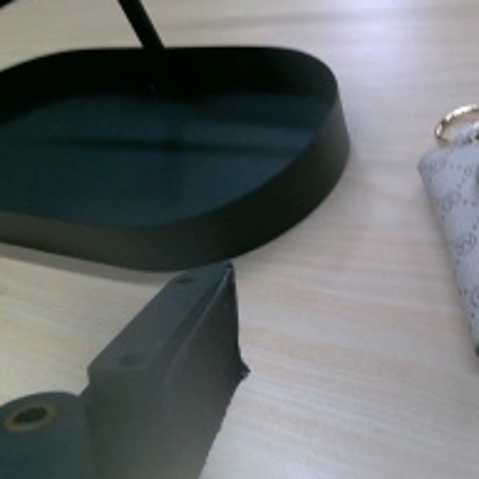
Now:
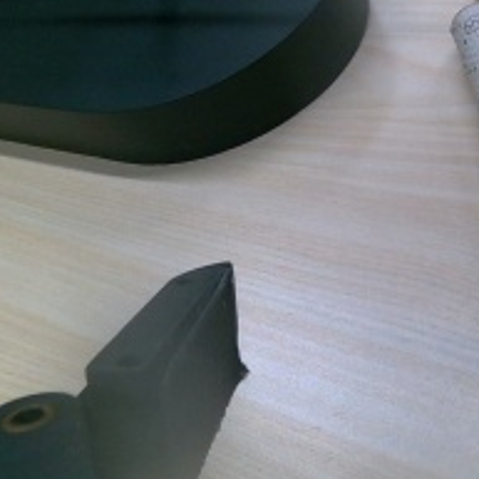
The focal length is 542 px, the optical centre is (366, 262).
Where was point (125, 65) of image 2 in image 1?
[132, 184]
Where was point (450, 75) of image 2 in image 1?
[417, 204]
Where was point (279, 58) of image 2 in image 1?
[274, 187]
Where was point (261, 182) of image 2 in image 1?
[254, 290]
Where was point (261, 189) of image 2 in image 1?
[253, 297]
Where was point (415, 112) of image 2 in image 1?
[388, 234]
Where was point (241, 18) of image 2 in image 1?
[239, 149]
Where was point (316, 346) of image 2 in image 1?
[301, 436]
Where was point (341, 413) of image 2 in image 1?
out of view
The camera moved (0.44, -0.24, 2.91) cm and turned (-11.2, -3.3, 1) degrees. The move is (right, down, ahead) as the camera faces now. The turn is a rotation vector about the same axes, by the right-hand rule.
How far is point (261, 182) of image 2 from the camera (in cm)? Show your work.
Same point in image 1: (254, 290)
Lens distortion: small
With the camera's turn undone = (254, 290) rotated by (11.2, 3.3, -1) degrees = (285, 185)
Disparity in x = 285 − 261 = 24 px
Pixels from centre = 285 − 366 = -81 px
Depth = (focal length × move right − pixels from centre × move ahead) ÷ disparity = (542 × 0.44 − (-81) × 2.91) ÷ 24 = (238.48 − (-235.71)) ÷ 24 = 474.19 ÷ 24 = 19.8 cm
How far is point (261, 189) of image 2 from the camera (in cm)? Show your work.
Same point in image 1: (253, 297)
Lens distortion: small
With the camera's turn undone = (253, 297) rotated by (11.2, 3.3, -1) degrees = (284, 192)
Disparity in x = 284 − 261 = 23 px
Pixels from centre = 284 − 366 = -82 px
Depth = (focal length × move right − pixels from centre × move ahead) ÷ disparity = (542 × 0.44 − (-82) × 2.91) ÷ 23 = (238.48 − (-238.62)) ÷ 23 = 477.1 ÷ 23 = 20.7 cm
